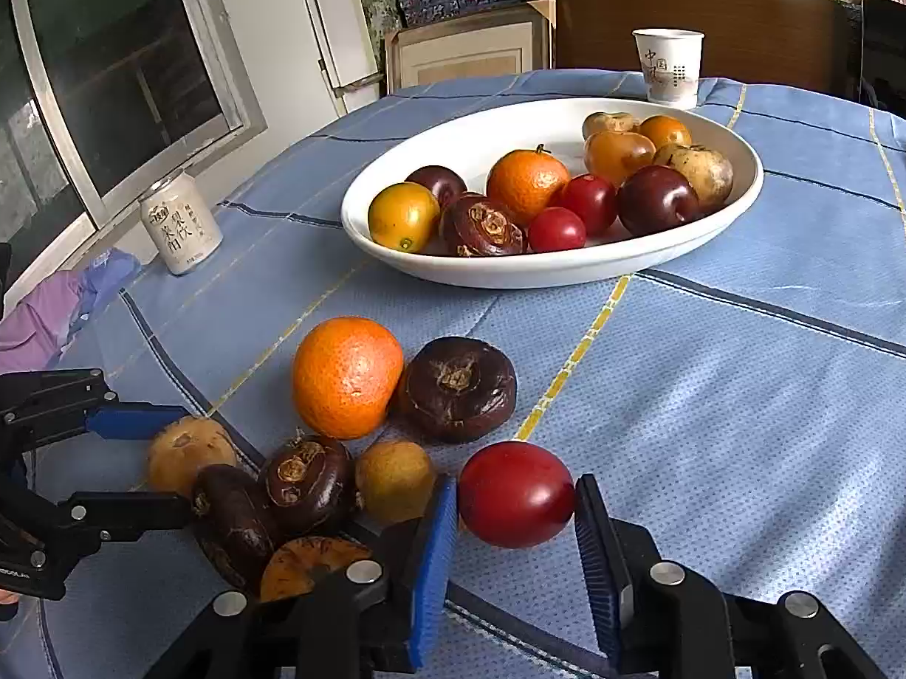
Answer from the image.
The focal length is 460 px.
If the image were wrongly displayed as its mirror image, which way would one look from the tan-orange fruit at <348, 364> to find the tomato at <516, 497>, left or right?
left
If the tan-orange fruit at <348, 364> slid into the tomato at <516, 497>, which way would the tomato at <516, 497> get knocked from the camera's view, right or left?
right
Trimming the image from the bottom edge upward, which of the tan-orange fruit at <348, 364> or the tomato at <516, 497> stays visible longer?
the tan-orange fruit
